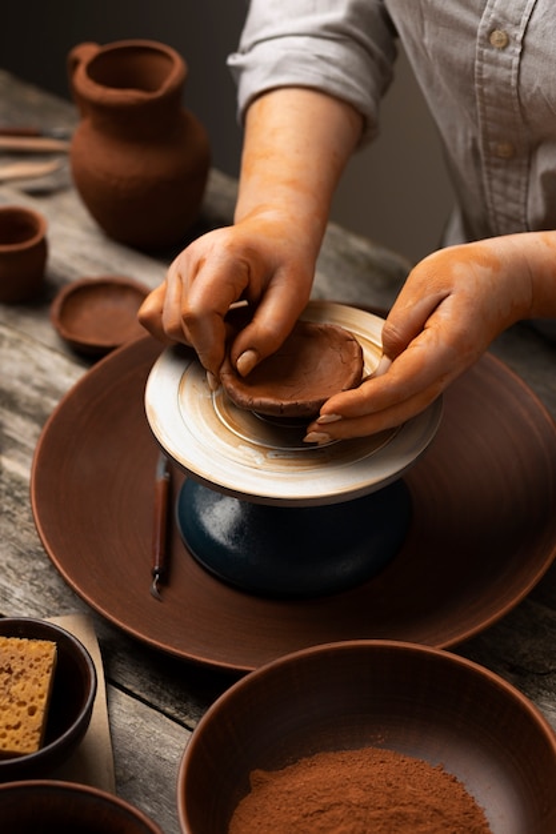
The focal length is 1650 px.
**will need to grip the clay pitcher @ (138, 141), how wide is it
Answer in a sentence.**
The clay pitcher @ (138, 141) is approximately 0.11 metres in width.

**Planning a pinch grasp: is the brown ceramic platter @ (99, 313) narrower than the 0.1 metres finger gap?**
yes

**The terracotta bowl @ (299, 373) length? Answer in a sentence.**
Tip to tip, the terracotta bowl @ (299, 373) measures about 0.09 metres.

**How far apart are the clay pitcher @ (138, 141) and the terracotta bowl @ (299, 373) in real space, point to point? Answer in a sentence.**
A string stretched from the clay pitcher @ (138, 141) to the terracotta bowl @ (299, 373) would measure 0.42 metres.

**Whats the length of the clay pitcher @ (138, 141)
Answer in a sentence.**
The object referred to as the clay pitcher @ (138, 141) is roughly 0.18 metres long.

